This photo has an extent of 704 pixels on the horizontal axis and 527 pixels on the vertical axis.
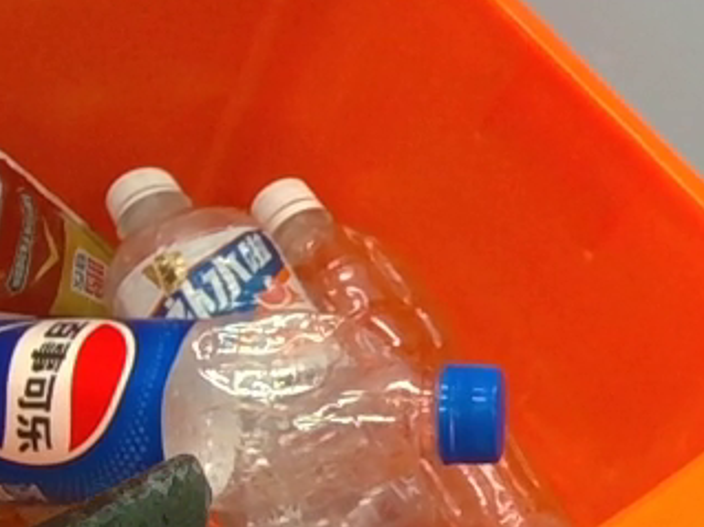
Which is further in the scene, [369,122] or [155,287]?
[369,122]

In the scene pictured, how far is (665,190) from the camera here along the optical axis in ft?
1.14

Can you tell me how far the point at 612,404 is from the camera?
1.239ft

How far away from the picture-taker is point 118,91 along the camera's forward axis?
1.342 ft

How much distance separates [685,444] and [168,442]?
0.19 meters

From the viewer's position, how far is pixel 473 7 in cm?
39.8

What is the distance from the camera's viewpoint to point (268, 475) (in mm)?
289

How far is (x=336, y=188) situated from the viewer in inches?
18.49

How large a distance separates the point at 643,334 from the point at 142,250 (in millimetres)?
193

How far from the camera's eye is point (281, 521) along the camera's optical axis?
306 millimetres

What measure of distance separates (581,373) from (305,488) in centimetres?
14.4

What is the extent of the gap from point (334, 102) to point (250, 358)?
197mm

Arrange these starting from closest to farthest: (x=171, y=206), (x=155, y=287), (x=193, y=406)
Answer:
(x=193, y=406), (x=155, y=287), (x=171, y=206)

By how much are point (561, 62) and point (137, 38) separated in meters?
0.17

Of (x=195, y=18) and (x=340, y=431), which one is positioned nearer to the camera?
(x=340, y=431)

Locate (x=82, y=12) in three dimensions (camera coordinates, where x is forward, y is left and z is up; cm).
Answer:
(37.5, 9.5, 9.1)

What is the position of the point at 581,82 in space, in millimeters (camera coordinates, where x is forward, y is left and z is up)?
(369, -91, 72)

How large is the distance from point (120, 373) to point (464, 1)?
21.4cm

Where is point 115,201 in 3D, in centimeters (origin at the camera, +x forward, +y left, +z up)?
(41.5, 9.3, 2.5)

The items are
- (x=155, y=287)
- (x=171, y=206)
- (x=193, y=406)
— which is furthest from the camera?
(x=171, y=206)

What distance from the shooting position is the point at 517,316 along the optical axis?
1.337 feet

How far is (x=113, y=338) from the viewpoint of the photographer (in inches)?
11.57

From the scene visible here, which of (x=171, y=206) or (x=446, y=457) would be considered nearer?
(x=446, y=457)
